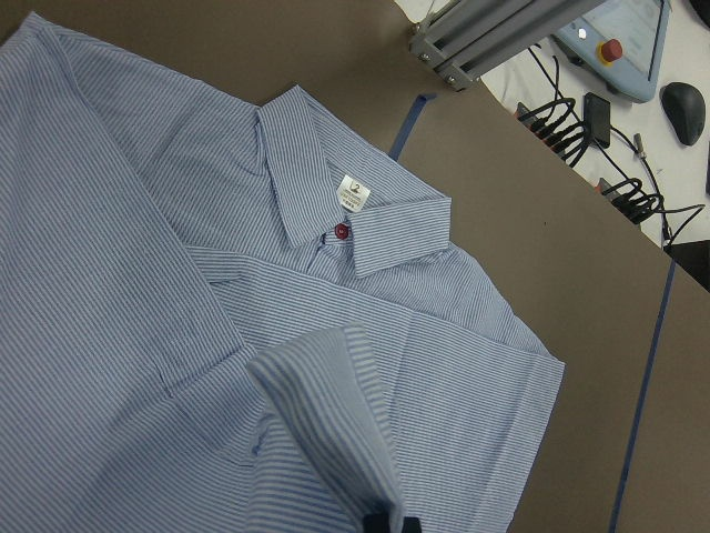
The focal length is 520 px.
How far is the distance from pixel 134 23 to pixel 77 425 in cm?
26.4

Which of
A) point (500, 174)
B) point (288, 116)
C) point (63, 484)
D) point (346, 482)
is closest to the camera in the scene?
point (346, 482)

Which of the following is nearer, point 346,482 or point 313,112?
point 346,482

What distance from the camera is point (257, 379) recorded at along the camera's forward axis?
7.21 inches

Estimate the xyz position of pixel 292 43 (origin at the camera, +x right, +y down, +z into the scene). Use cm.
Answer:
(-5.0, -17.8, 40.8)

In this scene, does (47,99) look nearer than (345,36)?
Yes

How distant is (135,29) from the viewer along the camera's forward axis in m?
0.349

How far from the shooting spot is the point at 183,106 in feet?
1.180

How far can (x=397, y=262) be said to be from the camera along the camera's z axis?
429mm

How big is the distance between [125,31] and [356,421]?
0.314 metres

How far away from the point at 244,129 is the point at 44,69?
0.423 ft

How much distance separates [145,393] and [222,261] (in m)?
0.099

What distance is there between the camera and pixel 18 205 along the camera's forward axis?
305 millimetres

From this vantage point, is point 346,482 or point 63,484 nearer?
point 346,482

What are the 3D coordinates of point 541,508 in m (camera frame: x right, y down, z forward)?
(0.177, 0.226, 0.489)

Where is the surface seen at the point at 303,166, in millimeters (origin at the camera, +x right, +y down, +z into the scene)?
(-40, -80, 399)

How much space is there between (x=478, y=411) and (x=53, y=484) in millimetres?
326

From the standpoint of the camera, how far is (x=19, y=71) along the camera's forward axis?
12.30 inches

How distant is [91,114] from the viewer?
0.330 metres

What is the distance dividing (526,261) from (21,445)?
17.17 inches

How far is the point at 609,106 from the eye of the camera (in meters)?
0.761

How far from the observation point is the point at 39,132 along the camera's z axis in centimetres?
31.4

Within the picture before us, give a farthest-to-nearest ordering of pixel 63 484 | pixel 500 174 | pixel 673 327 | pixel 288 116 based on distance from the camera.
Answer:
pixel 673 327 → pixel 500 174 → pixel 288 116 → pixel 63 484
